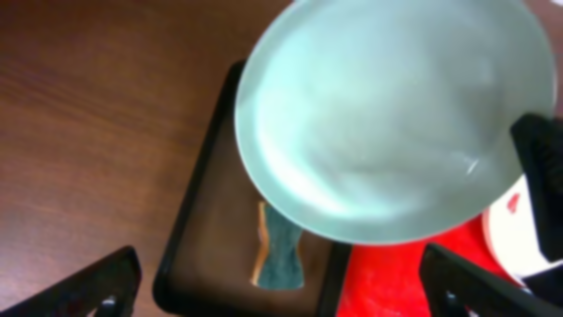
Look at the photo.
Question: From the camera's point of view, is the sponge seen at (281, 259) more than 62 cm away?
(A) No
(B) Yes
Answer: (A)

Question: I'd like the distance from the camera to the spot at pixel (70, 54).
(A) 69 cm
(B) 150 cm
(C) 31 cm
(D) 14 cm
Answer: (C)

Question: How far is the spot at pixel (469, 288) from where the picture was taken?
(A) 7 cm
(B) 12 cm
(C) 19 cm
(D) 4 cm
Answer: (A)

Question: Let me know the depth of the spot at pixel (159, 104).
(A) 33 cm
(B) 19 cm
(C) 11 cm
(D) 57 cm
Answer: (A)

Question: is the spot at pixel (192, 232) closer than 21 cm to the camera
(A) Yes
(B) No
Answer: (B)

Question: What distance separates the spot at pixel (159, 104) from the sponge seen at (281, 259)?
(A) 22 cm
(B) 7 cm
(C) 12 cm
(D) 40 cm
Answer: (A)

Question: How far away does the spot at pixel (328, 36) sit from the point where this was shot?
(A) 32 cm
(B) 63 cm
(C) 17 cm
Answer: (C)

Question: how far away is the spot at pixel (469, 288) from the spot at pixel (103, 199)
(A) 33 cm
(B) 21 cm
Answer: (A)

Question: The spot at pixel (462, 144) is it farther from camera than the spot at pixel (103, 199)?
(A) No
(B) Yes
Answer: (A)

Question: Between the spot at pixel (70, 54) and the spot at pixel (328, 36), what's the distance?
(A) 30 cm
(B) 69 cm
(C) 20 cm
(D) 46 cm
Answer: (A)

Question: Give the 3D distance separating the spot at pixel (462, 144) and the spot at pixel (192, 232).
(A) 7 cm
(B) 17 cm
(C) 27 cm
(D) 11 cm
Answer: (C)

